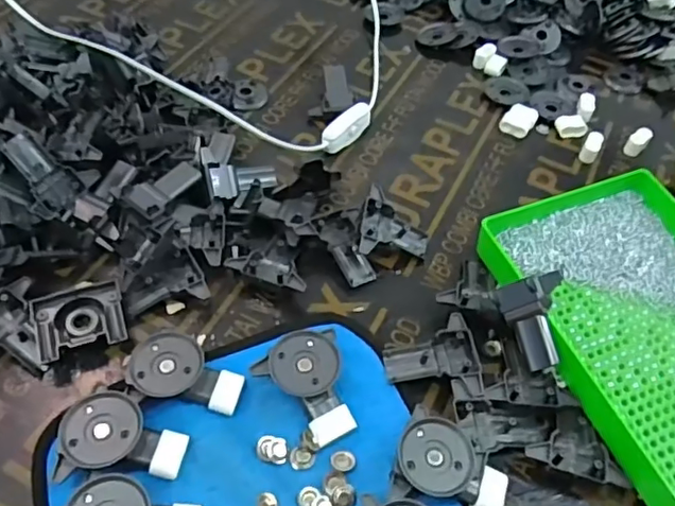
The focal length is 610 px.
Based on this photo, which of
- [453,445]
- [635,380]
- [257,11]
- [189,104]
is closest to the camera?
[453,445]

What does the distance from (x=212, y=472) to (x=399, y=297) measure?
173 millimetres

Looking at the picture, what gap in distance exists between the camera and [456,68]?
0.614m

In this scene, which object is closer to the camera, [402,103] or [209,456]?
[209,456]

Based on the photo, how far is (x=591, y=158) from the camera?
531 mm

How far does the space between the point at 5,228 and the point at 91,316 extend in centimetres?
8.4

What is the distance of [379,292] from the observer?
442mm

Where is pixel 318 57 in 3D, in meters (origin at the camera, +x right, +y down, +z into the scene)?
(-0.018, -0.195, 0.607)

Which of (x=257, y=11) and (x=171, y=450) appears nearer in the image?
(x=171, y=450)

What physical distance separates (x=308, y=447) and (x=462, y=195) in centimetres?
24.8

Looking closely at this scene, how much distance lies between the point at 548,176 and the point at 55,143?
1.301 feet

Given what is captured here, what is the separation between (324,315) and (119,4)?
44.3cm

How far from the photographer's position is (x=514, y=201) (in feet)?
1.638

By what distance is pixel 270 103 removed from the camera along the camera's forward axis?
0.560 meters

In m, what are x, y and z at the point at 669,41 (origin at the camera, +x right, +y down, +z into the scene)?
(0.341, -0.217, 0.620)

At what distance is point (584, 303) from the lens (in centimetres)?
42.5

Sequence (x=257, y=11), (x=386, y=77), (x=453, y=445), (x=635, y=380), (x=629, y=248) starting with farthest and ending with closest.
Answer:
(x=257, y=11) → (x=386, y=77) → (x=629, y=248) → (x=635, y=380) → (x=453, y=445)

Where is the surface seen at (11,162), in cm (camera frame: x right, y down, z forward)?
(-23.5, -6.5, 44.2)

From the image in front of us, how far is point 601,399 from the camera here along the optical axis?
0.358 meters

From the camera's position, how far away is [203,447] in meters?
0.359

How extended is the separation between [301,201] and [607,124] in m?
0.309

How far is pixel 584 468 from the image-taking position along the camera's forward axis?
14.04 inches

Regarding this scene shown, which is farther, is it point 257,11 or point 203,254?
point 257,11
